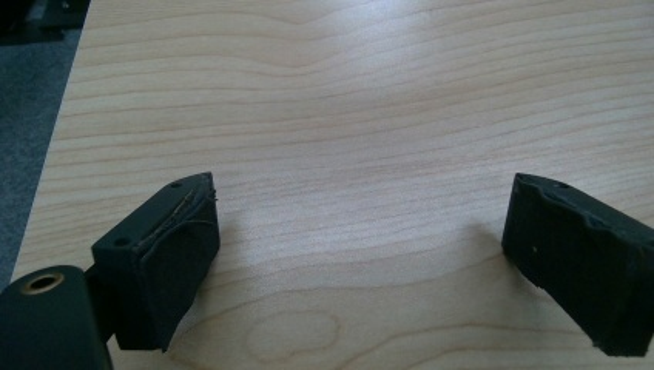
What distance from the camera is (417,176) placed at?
0.110m

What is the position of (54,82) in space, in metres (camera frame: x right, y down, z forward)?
(-0.818, -0.309, 0.997)

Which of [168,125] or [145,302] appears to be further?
[168,125]

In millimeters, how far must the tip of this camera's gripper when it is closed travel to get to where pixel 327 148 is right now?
22

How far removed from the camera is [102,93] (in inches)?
4.99

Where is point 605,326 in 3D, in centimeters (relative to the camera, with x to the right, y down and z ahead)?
(5.1, 2.6, 6.1)

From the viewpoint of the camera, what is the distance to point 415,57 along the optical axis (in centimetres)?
13.2

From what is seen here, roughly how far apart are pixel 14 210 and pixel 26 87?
41.6 cm

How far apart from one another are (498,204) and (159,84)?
129mm

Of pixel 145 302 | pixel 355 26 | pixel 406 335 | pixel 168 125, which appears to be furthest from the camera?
pixel 355 26

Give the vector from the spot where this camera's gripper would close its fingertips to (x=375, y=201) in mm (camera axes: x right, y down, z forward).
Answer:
(6, -2, -7)

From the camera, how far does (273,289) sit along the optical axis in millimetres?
95

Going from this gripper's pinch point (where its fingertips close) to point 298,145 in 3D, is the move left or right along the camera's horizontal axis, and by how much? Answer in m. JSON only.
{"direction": "left", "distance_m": 0.019}

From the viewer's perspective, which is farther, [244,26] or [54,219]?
[244,26]

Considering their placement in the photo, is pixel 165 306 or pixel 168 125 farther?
pixel 168 125

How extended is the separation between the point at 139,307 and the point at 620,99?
0.540ft

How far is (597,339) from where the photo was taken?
0.062m

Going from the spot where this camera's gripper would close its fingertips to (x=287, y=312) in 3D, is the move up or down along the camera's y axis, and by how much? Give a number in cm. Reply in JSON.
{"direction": "down", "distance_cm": 2.8}

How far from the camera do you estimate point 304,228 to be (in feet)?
0.337

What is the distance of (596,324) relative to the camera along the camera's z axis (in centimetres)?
6.3

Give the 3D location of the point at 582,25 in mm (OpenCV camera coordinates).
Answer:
(107, -67, 139)

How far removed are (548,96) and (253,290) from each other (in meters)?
0.124

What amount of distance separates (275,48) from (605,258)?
124mm

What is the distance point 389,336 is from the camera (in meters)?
0.089

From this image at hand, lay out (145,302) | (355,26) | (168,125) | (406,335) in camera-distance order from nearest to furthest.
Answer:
(145,302) → (406,335) → (168,125) → (355,26)

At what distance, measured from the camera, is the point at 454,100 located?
0.403 ft

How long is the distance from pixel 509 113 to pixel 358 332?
0.092 meters
